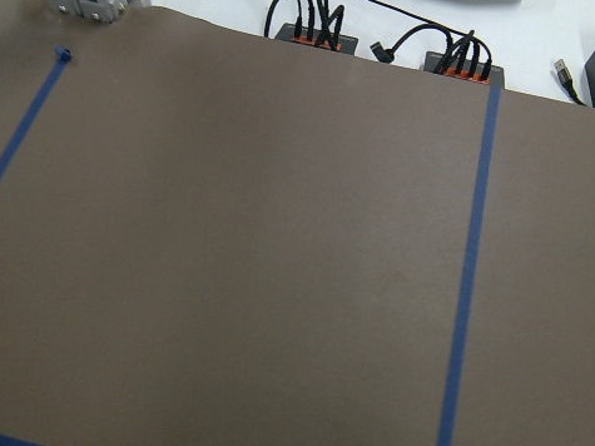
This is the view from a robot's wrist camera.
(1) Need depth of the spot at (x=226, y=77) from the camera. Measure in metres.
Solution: 0.547 m
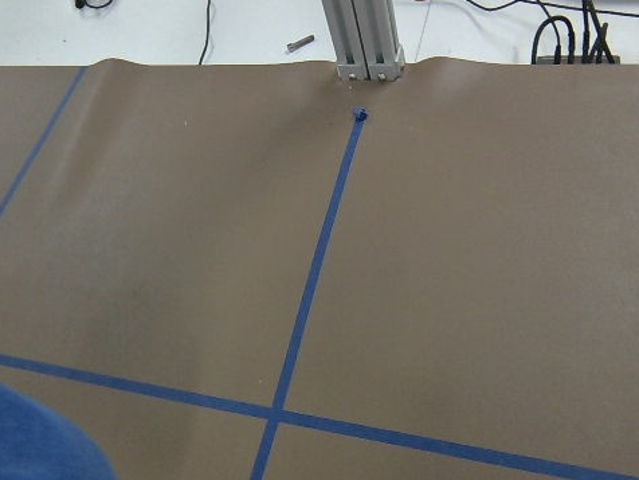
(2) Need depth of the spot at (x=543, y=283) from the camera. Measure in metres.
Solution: 0.512 m
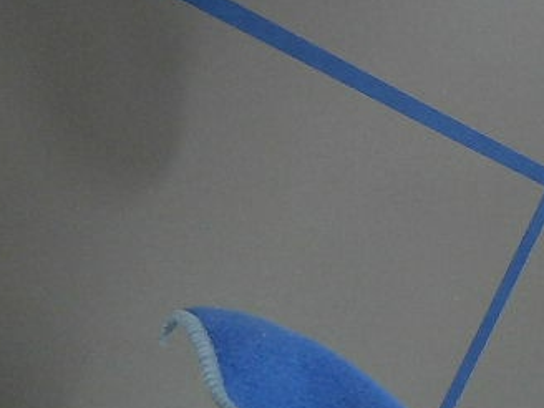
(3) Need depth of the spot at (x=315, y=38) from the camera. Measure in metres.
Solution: 0.374 m
